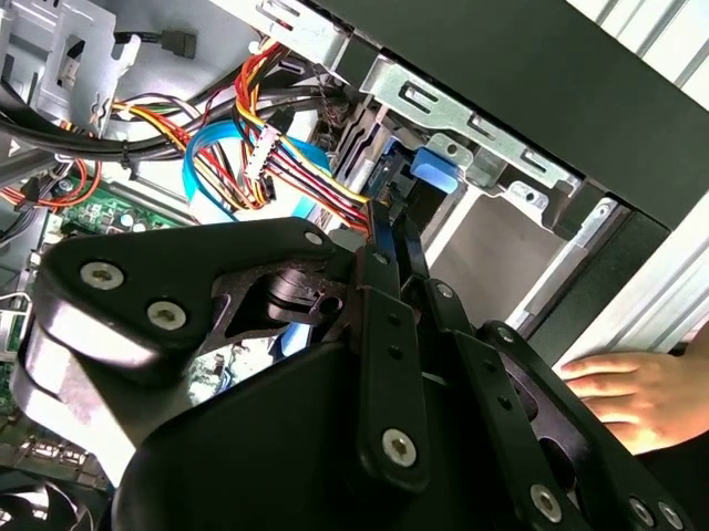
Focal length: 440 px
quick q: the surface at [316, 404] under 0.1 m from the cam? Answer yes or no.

Yes.

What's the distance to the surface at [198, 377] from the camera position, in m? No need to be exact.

About 0.36 m.

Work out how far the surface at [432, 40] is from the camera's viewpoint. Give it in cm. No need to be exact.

About 13 cm.

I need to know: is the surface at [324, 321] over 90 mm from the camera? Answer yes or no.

Yes.

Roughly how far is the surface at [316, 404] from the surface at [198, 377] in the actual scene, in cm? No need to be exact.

About 32 cm.

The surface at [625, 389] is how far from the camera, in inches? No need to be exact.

About 15 in.

